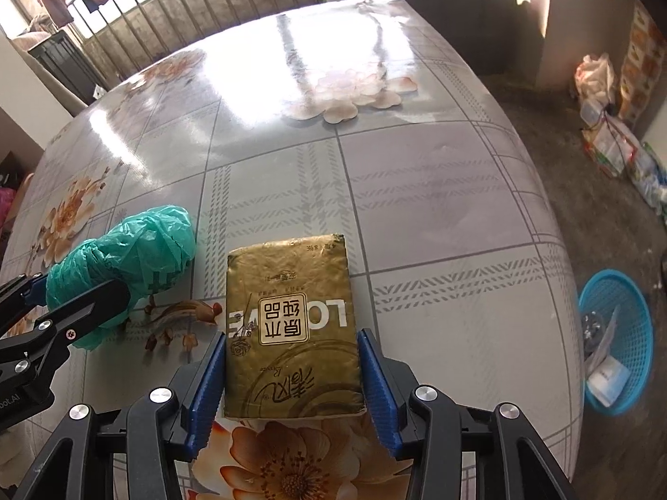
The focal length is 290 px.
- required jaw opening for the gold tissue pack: 2.0 in
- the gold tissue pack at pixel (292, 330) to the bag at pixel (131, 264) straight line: 3.6 in
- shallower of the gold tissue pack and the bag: the gold tissue pack
